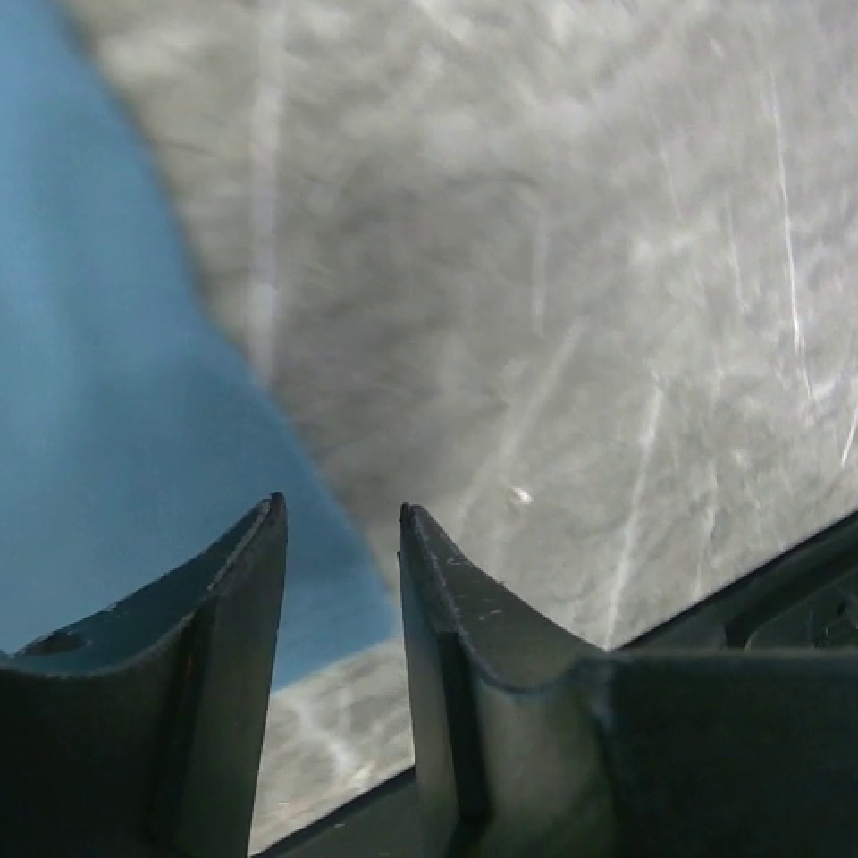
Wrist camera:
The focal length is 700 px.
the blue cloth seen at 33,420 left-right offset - left: 3 inches
